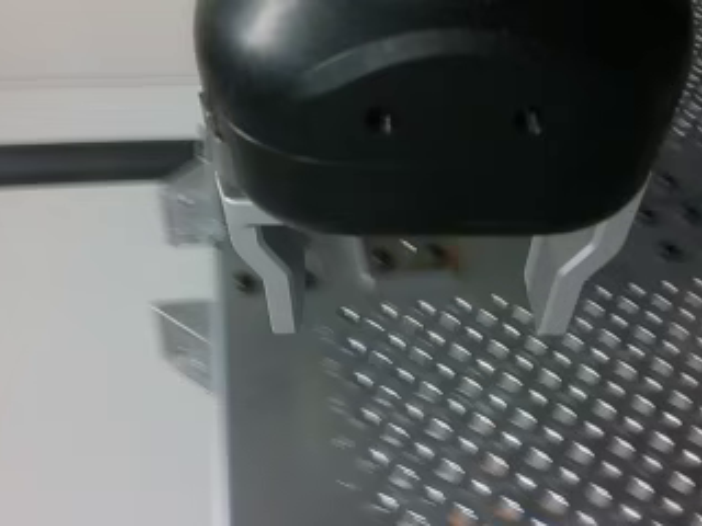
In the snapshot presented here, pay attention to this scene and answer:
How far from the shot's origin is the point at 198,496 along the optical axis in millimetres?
290

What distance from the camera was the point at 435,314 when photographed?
34.0 centimetres

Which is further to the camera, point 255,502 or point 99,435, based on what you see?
point 99,435

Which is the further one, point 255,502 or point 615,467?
point 615,467

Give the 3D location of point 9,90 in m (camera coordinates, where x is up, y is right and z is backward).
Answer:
(0.124, -0.245, -0.493)

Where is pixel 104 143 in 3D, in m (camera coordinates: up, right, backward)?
(0.081, -0.167, -0.460)

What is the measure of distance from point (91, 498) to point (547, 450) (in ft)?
0.651

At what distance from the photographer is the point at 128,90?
1.656ft

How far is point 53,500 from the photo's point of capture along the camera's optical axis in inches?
11.15

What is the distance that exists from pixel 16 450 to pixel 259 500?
0.118 meters

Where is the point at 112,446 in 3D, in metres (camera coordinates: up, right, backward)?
(-0.083, -0.108, -0.305)

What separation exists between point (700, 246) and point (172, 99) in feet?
1.228

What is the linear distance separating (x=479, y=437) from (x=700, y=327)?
147 millimetres

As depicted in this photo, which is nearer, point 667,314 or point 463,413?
point 463,413

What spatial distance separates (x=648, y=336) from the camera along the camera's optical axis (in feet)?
1.120

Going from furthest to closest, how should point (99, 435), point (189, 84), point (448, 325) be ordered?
point (189, 84) > point (448, 325) > point (99, 435)

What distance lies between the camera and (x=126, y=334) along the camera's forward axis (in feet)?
1.186

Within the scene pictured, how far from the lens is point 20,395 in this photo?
32.2 cm

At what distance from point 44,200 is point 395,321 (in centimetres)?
25.0

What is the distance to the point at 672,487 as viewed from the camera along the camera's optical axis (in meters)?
0.284

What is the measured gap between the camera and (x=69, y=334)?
355 mm

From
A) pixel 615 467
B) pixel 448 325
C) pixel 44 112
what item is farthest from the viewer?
pixel 44 112

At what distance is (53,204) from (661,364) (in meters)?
0.370
